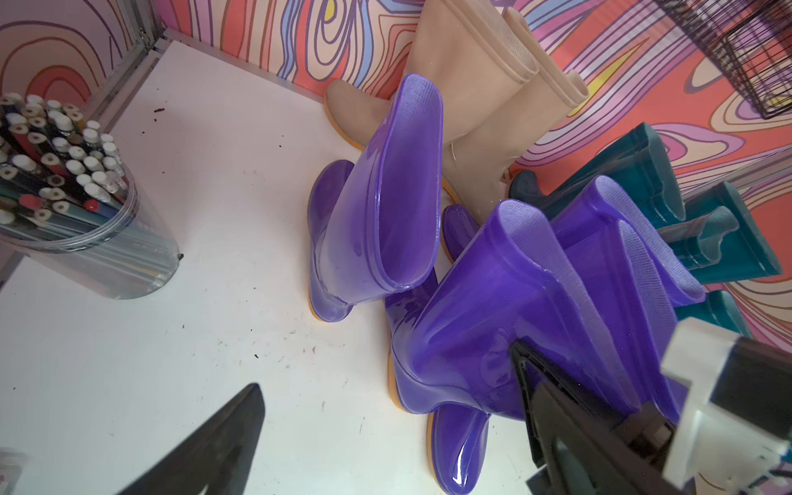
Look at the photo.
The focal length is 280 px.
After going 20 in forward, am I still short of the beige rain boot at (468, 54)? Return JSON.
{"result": false}
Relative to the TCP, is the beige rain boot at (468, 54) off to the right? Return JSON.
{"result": true}
